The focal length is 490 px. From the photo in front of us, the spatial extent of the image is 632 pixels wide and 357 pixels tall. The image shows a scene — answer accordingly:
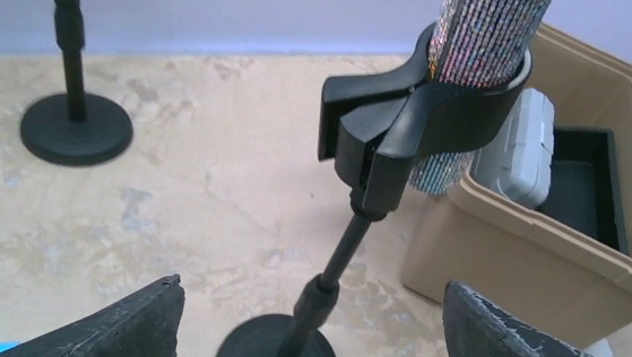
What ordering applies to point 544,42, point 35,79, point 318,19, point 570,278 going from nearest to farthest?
point 570,278 < point 35,79 < point 544,42 < point 318,19

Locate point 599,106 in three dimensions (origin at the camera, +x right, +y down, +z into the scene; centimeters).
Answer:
(42.9, -10.8, 71.6)

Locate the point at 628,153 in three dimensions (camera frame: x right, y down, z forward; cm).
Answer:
(38.3, -3.1, 57.6)

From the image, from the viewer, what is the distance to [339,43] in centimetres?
84.6

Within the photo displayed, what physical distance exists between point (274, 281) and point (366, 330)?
104 mm

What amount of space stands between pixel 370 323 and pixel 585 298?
201mm

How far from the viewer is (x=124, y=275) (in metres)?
0.444

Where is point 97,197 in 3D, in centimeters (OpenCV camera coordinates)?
(-21.9, 1.9, 49.8)

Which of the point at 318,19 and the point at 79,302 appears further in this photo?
the point at 318,19

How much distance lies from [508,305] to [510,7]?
371 mm

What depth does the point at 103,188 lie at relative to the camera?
507mm

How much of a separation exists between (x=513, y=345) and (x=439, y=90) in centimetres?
11.3

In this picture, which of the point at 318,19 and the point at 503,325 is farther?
the point at 318,19

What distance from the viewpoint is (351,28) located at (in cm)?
83.4

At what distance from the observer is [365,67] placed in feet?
2.701

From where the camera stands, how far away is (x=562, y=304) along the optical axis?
436mm

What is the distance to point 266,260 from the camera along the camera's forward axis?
49.8cm

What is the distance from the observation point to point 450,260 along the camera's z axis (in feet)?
1.499

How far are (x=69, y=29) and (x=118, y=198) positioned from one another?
0.534 ft

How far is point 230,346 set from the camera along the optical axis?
411 mm

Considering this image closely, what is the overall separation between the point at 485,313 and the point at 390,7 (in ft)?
2.631

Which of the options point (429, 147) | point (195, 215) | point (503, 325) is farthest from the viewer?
point (195, 215)

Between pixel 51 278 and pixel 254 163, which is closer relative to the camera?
pixel 51 278
